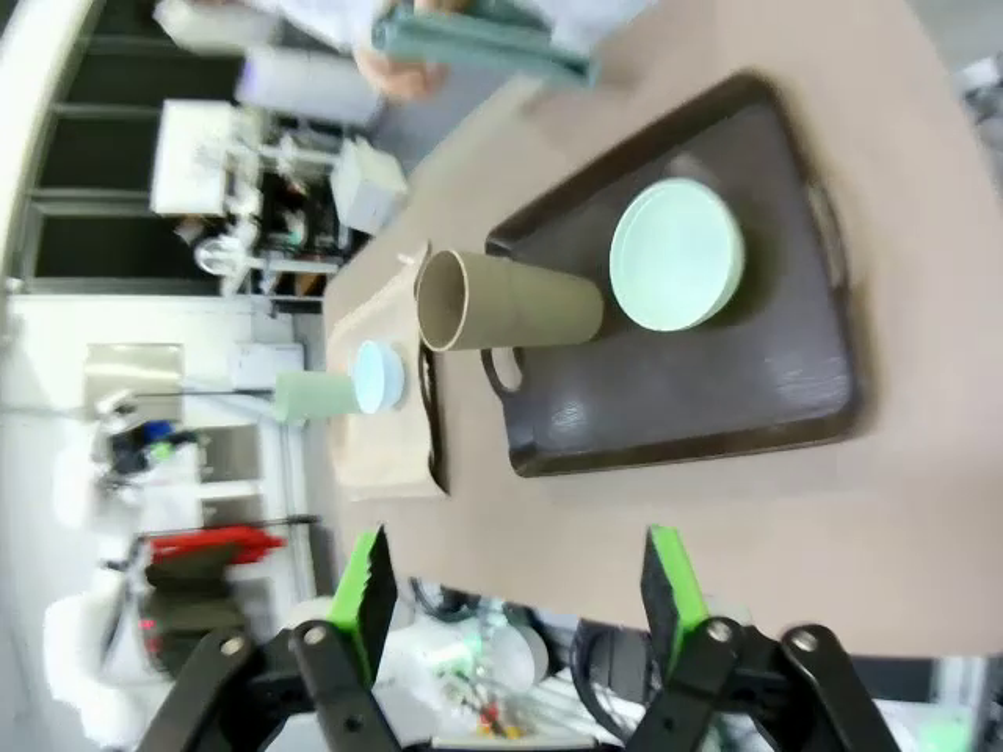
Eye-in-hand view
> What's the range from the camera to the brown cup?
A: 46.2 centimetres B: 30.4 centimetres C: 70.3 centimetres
A
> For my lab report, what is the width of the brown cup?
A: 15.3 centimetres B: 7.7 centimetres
B
